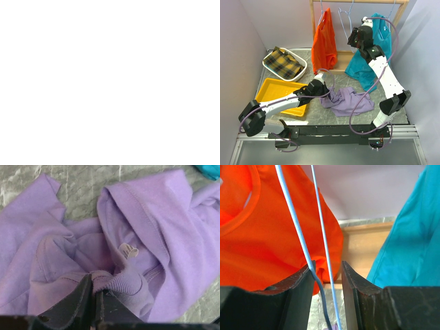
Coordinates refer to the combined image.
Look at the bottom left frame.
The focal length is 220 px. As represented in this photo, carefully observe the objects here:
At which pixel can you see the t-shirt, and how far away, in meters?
(176,231), 0.251 meters

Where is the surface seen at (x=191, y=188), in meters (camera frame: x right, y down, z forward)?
(0.099, -0.072, 0.267)

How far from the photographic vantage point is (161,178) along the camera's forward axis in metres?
0.254

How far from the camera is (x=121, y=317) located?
0.079 meters

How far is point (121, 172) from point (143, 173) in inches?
1.53

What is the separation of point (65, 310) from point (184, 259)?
20.1 cm

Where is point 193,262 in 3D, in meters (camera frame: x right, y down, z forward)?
(0.102, 0.019, 0.264)

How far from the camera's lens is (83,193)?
0.275 metres

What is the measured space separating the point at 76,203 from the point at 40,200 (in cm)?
4.7

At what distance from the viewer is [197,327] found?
33mm

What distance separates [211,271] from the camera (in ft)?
0.961

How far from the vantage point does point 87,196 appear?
27.8 centimetres

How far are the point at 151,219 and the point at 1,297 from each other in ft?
0.567

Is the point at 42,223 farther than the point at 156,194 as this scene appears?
No

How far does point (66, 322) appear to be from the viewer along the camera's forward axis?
0.070 meters

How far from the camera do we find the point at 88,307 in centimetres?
8.9

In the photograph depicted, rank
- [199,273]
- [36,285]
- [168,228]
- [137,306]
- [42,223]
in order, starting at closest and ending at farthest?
[137,306] < [36,285] < [42,223] < [168,228] < [199,273]

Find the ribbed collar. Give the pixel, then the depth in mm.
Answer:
[119, 281], 133 mm

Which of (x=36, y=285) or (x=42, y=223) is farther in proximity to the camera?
(x=42, y=223)
